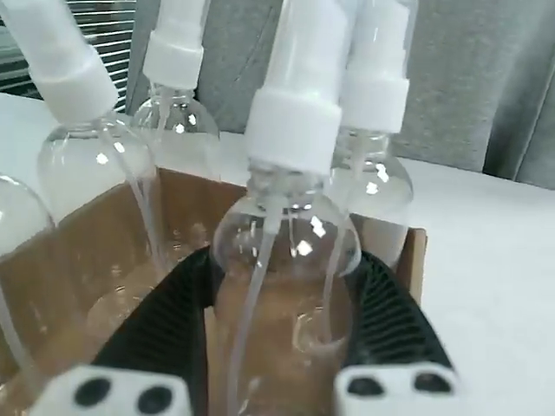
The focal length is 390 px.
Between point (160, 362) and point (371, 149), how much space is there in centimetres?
8.9

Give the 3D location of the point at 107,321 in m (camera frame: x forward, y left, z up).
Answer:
(0.179, 0.075, -0.054)

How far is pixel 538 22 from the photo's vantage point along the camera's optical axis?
292 mm

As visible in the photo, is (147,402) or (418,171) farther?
(418,171)

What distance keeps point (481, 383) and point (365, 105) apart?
0.149 meters

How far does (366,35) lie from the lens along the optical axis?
0.120 metres

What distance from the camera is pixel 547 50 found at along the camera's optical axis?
0.305 m

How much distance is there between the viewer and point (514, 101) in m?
0.332

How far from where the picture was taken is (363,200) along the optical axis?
0.438ft

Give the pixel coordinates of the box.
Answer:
(95, 233)

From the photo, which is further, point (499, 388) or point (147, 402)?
point (499, 388)

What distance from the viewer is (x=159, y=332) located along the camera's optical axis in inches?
3.61

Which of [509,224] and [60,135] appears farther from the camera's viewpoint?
[509,224]

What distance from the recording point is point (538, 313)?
0.231 metres

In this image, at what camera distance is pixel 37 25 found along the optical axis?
4.35 inches

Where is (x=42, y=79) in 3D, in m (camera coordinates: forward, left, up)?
(0.120, 0.070, 0.037)

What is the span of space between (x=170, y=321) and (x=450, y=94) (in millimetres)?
314
